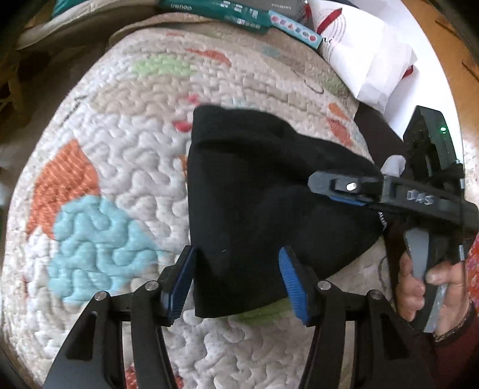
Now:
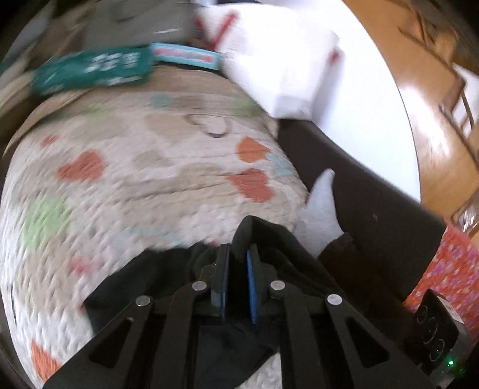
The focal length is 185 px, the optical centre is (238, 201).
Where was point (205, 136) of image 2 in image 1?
[307, 87]
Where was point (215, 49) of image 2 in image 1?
[318, 33]
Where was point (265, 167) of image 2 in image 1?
[347, 126]
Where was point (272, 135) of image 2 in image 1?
[351, 114]
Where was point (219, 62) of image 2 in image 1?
[321, 43]
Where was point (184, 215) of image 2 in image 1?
[291, 119]
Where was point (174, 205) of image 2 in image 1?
[284, 109]
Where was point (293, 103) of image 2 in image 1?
[374, 93]
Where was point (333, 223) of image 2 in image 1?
hidden
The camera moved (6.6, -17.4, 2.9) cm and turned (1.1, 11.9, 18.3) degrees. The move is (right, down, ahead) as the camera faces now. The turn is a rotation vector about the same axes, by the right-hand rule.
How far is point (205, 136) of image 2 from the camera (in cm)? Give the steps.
In image 1: (307, 87)
Lens distortion: too large to triangulate
Depth ≈ 37.8 cm
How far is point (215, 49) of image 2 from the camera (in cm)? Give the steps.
In image 1: (318, 33)
Lens distortion: too large to triangulate
Depth ≈ 40.2 cm
